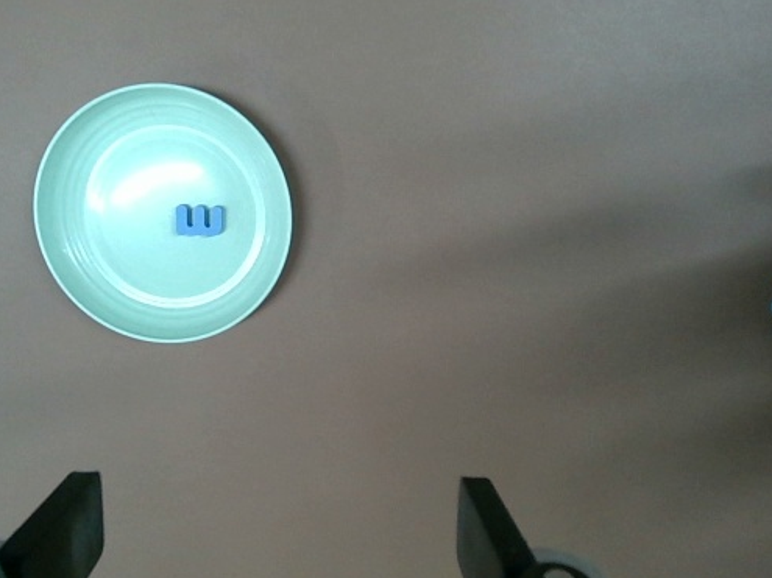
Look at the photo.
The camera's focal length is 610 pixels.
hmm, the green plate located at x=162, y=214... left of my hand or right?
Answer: Should be left.
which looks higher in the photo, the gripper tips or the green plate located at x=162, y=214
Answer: The green plate located at x=162, y=214 is higher in the photo.
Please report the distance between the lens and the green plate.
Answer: It's roughly 48.4 cm from the lens.
